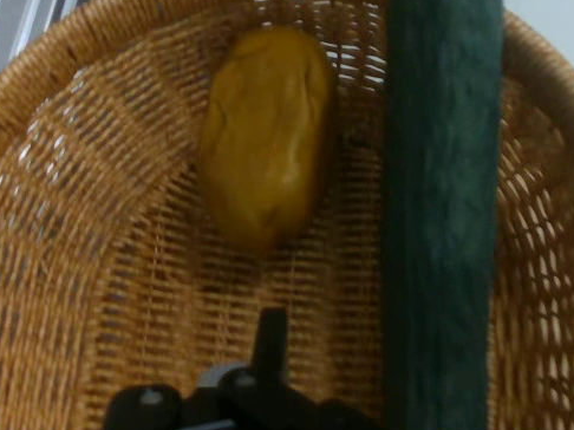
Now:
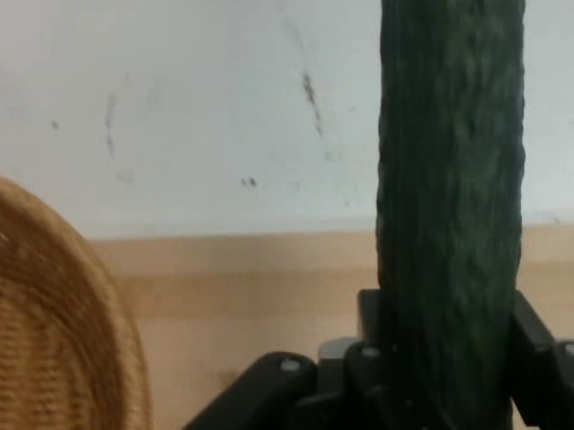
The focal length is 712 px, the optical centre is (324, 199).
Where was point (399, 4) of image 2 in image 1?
moved
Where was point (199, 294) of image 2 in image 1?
out of view
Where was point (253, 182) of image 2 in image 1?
out of view
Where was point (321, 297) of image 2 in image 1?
out of view
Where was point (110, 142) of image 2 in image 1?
out of view
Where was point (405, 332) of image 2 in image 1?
moved
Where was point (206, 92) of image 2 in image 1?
out of view
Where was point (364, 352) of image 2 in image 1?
on the gripper
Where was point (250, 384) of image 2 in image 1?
on the gripper
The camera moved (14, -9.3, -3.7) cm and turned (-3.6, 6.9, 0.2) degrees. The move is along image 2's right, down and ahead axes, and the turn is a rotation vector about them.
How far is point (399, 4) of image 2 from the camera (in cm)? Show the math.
Match in image 1: it moved, so can't triangulate
Depth ≈ 15.3 cm
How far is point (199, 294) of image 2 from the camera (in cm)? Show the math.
Match in image 1: out of view, so can't triangulate
Depth ≈ 36.5 cm
